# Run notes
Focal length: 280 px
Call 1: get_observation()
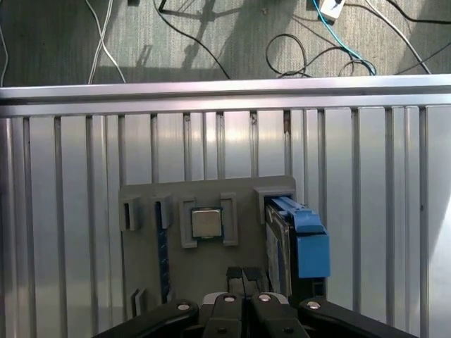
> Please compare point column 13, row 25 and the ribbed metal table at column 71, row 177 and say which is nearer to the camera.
ribbed metal table at column 71, row 177
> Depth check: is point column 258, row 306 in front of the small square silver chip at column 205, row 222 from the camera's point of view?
Yes.
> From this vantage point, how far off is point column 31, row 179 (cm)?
34.4
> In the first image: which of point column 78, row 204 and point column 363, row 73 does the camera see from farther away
point column 363, row 73
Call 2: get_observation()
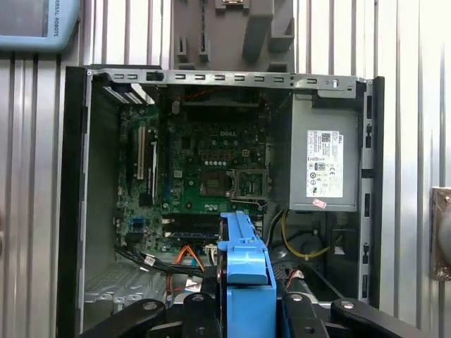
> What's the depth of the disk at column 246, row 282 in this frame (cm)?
12.3
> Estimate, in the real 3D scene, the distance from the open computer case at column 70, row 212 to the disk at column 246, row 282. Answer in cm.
25.6
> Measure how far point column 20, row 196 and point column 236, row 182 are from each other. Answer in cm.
37.6
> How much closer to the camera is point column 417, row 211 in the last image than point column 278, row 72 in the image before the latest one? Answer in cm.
67.7
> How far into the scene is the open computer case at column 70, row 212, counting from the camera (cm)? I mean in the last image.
30.6
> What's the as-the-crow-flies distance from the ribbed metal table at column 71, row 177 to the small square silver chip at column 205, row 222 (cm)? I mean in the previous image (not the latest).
17.5
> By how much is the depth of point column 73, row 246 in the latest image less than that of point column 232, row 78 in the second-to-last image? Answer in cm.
86.0
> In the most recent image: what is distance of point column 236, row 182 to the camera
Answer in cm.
45.5
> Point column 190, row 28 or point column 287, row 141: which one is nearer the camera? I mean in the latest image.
point column 287, row 141
